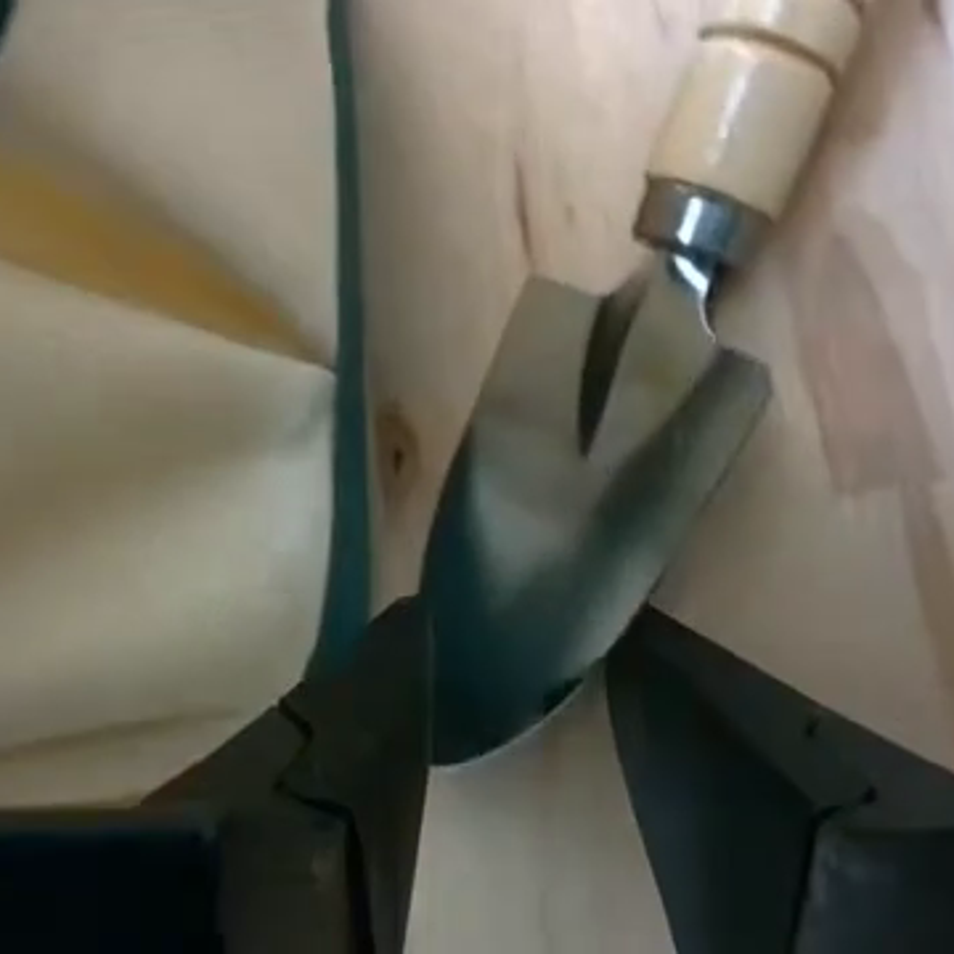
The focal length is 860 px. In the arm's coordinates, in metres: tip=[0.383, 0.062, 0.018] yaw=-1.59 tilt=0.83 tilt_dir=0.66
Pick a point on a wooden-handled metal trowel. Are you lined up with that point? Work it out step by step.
Wooden-handled metal trowel: pixel (610, 496)
Where the gripper would land if it went straight down: (524, 634)
Error right in the picture ≈ 0.016 m
Error up in the picture ≈ 0.014 m
Picture right, in the arm's axes = (cos(yaw), sin(yaw)) = (cos(-1.59), sin(-1.59)) = (-0.019, -1.000)
Picture up, in the arm's axes = (-sin(yaw), cos(yaw)) = (1.000, -0.019)
Move = error right * picture right + error up * picture up = 0.016 * (-0.019, -1.000) + 0.014 * (1.000, -0.019) = (0.014, -0.016) m
Goal = tip + move = (0.383, 0.062) + (0.014, -0.016) = (0.397, 0.046) m
Length of the move = sqrt(0.014^2 + (-0.016)^2) = 0.021 m
Lined up (within 0.02 m)? 0.021 >= 0.02, so no
